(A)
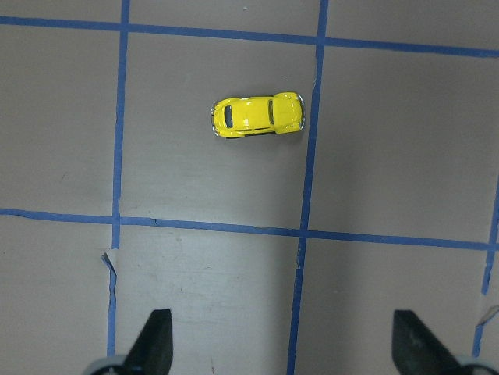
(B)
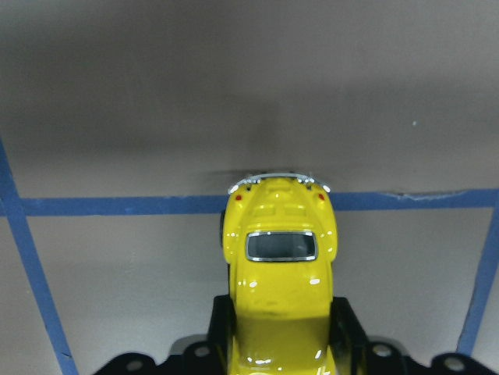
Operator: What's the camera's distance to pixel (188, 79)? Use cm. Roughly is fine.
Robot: 15
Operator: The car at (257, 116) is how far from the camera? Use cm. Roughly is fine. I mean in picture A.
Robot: 42
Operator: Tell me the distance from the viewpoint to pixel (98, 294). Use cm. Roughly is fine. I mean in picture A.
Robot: 49
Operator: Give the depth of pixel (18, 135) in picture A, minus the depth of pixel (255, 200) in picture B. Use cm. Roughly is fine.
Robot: 32
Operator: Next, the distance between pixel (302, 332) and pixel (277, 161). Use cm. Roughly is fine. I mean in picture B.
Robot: 7
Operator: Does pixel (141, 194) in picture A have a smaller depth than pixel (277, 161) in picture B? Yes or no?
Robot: no
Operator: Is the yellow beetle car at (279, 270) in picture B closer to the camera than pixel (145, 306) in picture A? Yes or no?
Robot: yes
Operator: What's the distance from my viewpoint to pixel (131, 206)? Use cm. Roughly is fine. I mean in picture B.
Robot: 18
